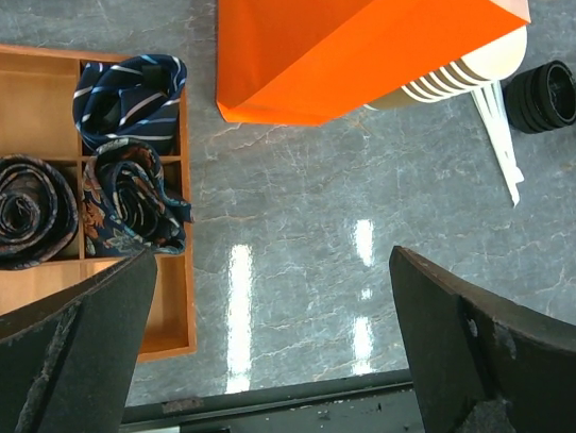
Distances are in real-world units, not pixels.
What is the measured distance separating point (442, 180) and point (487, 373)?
0.50 metres

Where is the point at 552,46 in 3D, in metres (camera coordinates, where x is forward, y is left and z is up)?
(0.654, -0.415, 0.268)

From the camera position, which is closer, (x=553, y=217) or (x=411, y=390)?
(x=411, y=390)

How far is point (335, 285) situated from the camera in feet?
1.59

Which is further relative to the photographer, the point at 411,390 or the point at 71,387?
the point at 411,390

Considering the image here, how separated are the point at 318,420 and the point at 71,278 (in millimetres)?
304

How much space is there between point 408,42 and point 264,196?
232 mm

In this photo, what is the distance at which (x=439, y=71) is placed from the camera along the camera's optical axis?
36.9 cm

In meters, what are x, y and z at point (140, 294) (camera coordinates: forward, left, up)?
(0.132, 0.047, -0.025)

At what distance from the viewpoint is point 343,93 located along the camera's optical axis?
35.4cm

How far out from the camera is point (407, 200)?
0.53 meters

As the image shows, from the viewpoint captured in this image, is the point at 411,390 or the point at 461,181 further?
the point at 461,181

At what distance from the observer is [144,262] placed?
0.14 metres

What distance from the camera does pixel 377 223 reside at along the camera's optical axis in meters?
0.51

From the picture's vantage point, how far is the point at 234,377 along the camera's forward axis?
43.4 cm

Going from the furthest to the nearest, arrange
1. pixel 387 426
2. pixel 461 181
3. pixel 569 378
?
pixel 461 181
pixel 387 426
pixel 569 378

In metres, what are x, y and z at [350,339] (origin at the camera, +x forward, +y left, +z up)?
(0.492, -0.072, -0.143)

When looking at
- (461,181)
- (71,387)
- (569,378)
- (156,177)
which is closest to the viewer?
(569,378)

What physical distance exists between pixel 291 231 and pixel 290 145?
0.10 metres

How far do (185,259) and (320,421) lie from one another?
9.96 inches

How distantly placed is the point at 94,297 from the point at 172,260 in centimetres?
30.6

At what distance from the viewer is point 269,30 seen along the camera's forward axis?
295 mm

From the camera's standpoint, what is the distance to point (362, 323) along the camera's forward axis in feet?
1.64
